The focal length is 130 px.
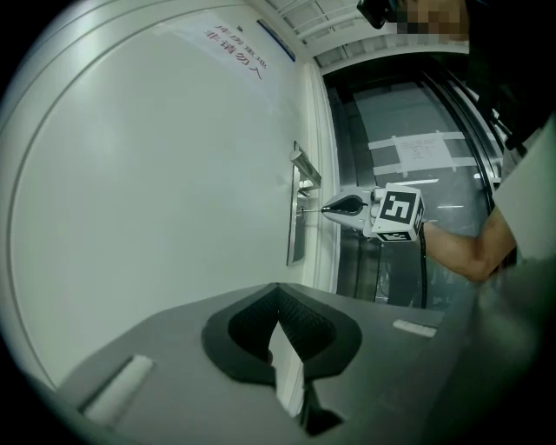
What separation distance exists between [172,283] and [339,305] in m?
0.170

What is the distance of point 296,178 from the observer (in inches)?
12.67

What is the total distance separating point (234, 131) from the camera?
190 mm

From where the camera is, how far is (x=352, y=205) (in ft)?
0.870

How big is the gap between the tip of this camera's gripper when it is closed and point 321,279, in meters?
0.290

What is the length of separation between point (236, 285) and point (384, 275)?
0.697 m

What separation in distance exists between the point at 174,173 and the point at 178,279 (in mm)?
125

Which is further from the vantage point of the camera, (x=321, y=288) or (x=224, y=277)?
(x=321, y=288)

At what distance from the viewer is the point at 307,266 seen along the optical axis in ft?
1.119

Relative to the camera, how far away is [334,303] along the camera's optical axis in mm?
70

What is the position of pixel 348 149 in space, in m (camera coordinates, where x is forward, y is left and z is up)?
(0.621, -0.385, 0.389)

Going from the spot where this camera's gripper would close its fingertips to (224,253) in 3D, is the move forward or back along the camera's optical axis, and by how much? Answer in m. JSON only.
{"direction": "forward", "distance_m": 0.067}

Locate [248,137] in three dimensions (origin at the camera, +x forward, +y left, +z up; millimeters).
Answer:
(214, 54, 150)

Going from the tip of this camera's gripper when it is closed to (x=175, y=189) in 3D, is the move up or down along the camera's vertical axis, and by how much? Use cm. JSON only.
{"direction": "up", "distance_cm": 8.9}

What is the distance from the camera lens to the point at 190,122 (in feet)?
0.438

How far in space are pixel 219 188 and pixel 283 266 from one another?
20.5cm

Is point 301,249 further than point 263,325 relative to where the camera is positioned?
Yes

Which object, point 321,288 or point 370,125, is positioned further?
point 370,125

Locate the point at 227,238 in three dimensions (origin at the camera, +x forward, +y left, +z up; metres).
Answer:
(0.181, 0.074, -0.027)

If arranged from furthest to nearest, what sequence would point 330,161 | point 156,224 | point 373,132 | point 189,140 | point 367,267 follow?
point 373,132, point 367,267, point 330,161, point 189,140, point 156,224

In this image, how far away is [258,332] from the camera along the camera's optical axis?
2.98 inches

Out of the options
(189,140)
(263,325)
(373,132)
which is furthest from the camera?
(373,132)

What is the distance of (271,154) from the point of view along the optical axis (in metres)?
0.262

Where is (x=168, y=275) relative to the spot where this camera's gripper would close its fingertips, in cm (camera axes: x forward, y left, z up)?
(0.7, 13.3, -1.1)

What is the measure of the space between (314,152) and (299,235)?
0.916ft

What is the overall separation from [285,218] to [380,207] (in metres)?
0.188

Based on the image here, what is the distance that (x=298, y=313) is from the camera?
0.076 m
